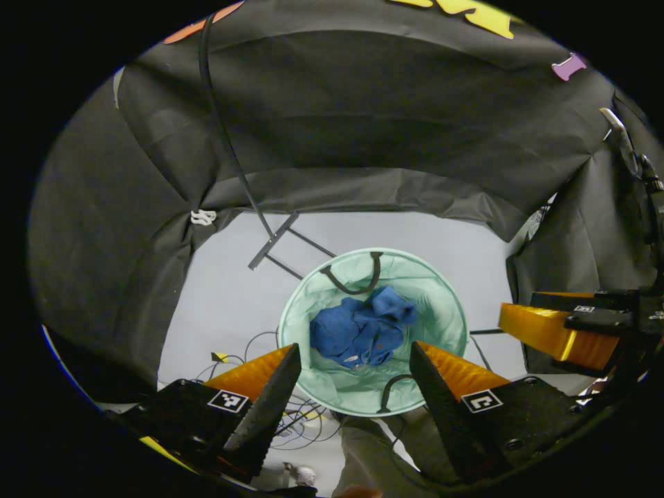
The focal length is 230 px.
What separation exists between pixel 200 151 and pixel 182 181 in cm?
13.6

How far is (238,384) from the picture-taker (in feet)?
0.284

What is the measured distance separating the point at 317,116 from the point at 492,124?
1.617 feet

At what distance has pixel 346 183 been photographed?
714 mm

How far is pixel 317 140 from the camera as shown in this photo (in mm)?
553

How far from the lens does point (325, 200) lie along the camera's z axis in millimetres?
765

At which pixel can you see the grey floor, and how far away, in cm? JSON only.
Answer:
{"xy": [229, 277], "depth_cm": 74.2}

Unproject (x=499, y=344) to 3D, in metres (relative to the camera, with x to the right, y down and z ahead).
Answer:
(0.593, 0.402, 0.546)

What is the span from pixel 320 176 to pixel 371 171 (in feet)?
0.561

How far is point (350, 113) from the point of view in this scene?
18.00 inches

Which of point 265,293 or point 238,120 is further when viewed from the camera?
point 265,293

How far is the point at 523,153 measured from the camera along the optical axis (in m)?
0.430

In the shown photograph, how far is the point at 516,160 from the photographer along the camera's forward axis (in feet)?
1.556

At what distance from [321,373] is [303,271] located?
46.8 cm

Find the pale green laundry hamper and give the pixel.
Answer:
(296, 315)

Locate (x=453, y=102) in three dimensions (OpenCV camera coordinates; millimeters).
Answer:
(288, -430, 368)

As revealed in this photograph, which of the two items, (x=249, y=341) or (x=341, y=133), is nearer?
(x=341, y=133)

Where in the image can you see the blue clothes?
(360, 333)

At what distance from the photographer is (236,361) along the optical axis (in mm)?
593

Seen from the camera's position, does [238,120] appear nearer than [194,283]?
Yes
